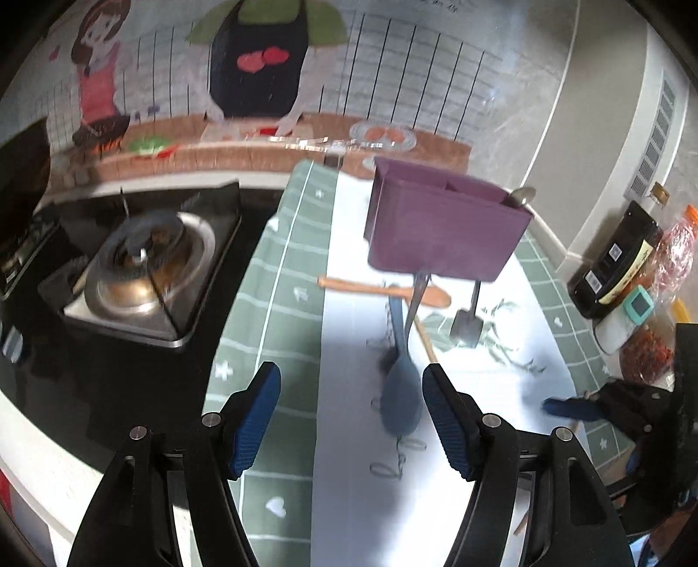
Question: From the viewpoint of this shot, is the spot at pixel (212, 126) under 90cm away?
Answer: Yes.

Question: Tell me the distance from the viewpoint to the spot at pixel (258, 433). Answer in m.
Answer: Approximately 0.082m.

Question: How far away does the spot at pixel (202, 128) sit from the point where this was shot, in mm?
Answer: Approximately 363mm.

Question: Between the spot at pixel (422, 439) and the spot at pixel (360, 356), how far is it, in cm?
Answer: Approximately 8.9cm.

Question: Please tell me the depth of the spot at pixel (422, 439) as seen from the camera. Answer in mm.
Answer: Approximately 183mm.

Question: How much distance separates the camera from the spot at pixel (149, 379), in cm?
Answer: Approximately 16.7cm.

